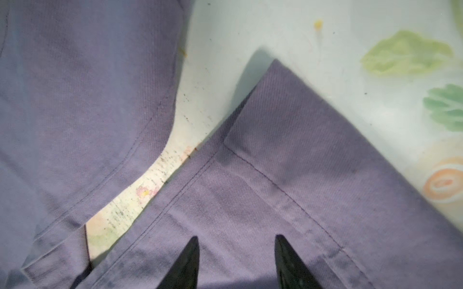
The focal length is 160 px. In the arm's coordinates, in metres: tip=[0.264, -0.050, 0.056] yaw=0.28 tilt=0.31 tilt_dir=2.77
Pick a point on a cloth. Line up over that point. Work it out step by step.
Cloth: pixel (287, 173)
Where the gripper would land: (245, 200)
Gap right in the image ≈ 0.030 m
Gap up in the image ≈ 0.027 m
Image right, in the arm's axes = (cos(yaw), sin(yaw)) = (cos(0.28), sin(0.28)) = (0.961, 0.276)
Image up, in the arm's axes = (-sin(yaw), cos(yaw)) = (-0.276, 0.961)
Move = gap right × image right + gap up × image up = 0.030 × (0.961, 0.276) + 0.027 × (-0.276, 0.961) = (0.021, 0.034) m
New position = tip + move = (0.264, -0.050) + (0.021, 0.034) = (0.285, -0.016) m
Distance to move = √(0.021² + 0.034²) = 0.040 m
Already lined up (within 0.02 m)? 0.040 ≥ 0.02, so no
